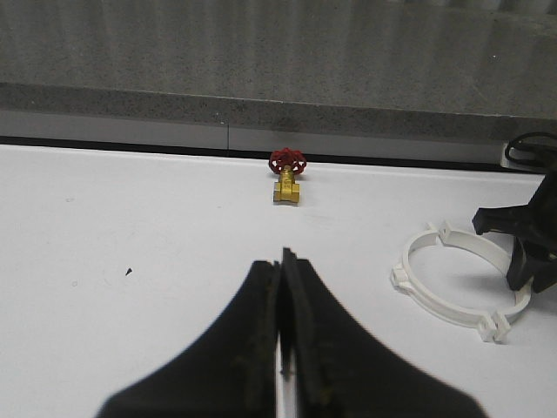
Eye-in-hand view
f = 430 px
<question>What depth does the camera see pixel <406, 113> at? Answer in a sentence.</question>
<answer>It's about 58.4 cm away.</answer>
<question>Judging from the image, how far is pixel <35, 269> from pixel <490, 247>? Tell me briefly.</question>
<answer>Best guess: 49.7 cm.</answer>
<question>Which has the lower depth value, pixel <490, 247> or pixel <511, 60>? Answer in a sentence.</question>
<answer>Pixel <490, 247> sits closer.</answer>
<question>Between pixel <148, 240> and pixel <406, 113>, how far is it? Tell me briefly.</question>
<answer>Estimated: 37.4 cm.</answer>
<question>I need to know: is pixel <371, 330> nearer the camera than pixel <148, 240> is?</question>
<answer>yes</answer>
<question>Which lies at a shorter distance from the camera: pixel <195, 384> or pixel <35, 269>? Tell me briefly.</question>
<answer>pixel <195, 384></answer>
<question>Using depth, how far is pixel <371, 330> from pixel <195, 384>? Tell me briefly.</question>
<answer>About 37.9 cm.</answer>
